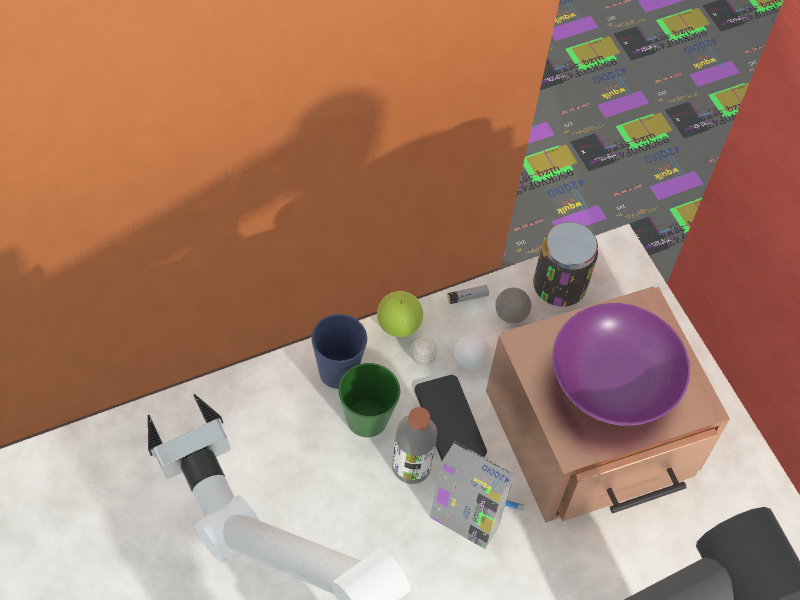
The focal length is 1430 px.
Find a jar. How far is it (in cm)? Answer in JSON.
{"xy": [565, 264], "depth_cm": 219.2}
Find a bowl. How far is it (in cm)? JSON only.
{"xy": [621, 364], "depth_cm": 204.4}
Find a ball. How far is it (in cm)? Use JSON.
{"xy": [423, 350], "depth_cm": 219.3}
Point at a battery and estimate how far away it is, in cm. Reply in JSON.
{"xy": [468, 294], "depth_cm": 227.7}
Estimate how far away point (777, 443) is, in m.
2.494
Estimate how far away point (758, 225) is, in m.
2.309
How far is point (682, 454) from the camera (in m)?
2.031
